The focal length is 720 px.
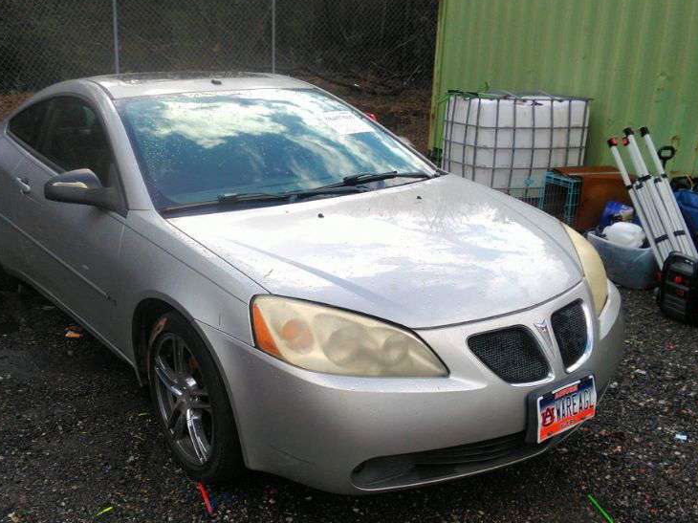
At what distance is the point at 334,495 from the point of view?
2800 millimetres

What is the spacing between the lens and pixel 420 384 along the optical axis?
2.30m

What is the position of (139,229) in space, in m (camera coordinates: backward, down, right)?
(-2.95, -0.13, -0.86)

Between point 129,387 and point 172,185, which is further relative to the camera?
point 129,387

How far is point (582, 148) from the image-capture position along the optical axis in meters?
6.96

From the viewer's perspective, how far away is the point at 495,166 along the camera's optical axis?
6.71 metres

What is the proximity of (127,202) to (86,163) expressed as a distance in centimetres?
60

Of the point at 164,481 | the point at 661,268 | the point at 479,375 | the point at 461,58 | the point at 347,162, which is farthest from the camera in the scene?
the point at 461,58

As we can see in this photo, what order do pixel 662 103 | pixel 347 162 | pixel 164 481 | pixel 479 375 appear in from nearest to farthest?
pixel 479 375, pixel 164 481, pixel 347 162, pixel 662 103

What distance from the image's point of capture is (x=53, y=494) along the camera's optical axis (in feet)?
9.01

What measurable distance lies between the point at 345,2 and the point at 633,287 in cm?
1011

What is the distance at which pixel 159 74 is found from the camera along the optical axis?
414 cm

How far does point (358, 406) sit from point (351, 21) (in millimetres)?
12761

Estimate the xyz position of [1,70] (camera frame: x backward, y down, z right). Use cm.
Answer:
(-1287, -343, -623)

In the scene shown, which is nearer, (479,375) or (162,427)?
(479,375)

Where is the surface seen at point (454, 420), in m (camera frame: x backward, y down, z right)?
(-2.31, 0.51, 0.34)

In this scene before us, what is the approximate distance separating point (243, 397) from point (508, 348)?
0.90 m

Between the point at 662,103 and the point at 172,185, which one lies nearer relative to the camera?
the point at 172,185

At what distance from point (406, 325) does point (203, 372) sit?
77cm

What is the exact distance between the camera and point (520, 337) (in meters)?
2.48

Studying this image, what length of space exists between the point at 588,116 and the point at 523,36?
1403mm

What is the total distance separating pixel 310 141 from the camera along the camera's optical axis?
359 cm

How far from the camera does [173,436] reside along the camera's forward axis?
114 inches
